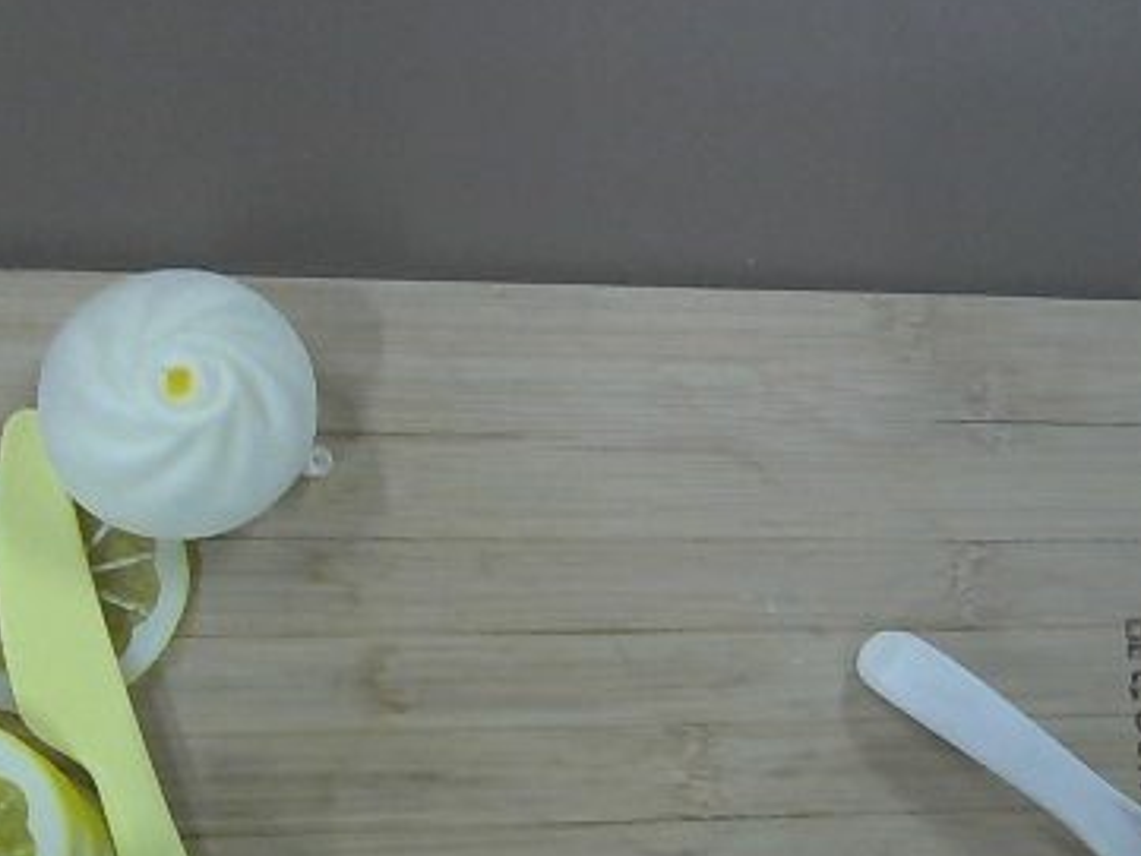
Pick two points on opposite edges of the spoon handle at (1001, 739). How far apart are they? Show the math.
True size ≈ 7.5 cm
Edge pixels: (867, 641), (1120, 826)
Size in pixels = √((1120 − 867)² + (826 − 641)²) = 313 px
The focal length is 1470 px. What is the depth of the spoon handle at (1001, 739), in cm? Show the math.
Depth = focal length × true size ÷ size in pixels = 1470 × 7.5 ÷ 313 = 35.2 cm
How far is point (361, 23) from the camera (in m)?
0.384
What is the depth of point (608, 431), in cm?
36.6
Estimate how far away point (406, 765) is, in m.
0.346
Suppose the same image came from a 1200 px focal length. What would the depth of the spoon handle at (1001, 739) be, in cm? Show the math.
Depth = focal length × true size ÷ size in pixels = 1200 × 7.5 ÷ 313 = 28.8 cm
